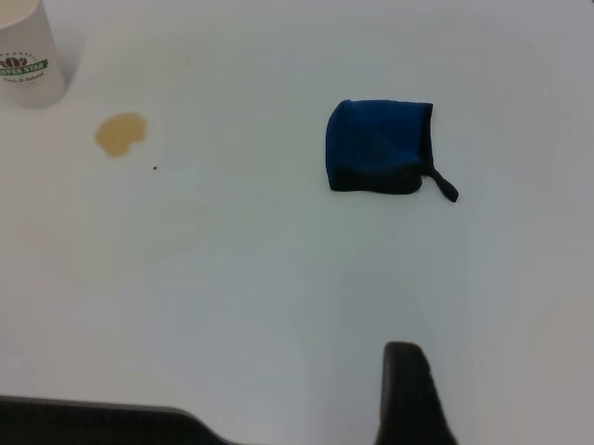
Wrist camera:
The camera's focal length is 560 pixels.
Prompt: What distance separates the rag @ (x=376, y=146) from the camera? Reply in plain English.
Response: In camera coordinates, the rag @ (x=376, y=146) has a depth of 60.8 centimeters.

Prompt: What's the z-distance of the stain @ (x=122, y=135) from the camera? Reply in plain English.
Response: The camera depth at the stain @ (x=122, y=135) is 62.3 centimeters.

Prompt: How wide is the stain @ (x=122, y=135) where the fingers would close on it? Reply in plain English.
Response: A gripper closing on the stain @ (x=122, y=135) needs an opening of about 6.1 centimeters.

